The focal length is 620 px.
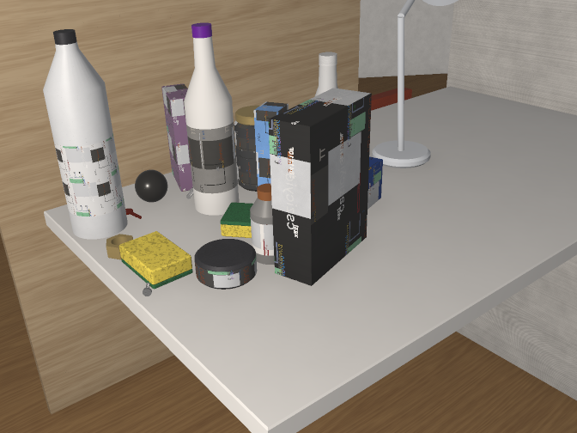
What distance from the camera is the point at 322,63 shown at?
102.1 cm

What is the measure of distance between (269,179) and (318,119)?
0.277 m

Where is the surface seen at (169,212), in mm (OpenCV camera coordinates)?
(-201, -7, 1036)

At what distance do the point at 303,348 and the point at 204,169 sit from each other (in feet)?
1.265

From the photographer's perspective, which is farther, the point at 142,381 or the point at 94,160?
the point at 142,381

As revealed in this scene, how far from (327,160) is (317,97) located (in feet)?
0.333

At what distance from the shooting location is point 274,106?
3.208ft

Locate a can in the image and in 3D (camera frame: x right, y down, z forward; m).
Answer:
[225, 264], at (-0.084, 0.063, 0.817)

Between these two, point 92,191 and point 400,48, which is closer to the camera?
point 92,191

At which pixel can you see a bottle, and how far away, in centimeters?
(210,130), 95.5 centimeters

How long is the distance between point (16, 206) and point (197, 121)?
659mm

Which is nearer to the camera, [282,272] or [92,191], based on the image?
[282,272]

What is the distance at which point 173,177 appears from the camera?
116.9 centimetres

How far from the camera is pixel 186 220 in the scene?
1009 millimetres

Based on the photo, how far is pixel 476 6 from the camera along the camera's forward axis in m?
1.525

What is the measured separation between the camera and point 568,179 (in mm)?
1112

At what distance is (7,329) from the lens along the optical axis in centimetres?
197.9

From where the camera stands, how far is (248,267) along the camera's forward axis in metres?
0.825

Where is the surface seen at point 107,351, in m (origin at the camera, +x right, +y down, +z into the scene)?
(-0.500, 0.374, 1.689)

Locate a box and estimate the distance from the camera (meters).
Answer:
[178,134], 1.061 meters
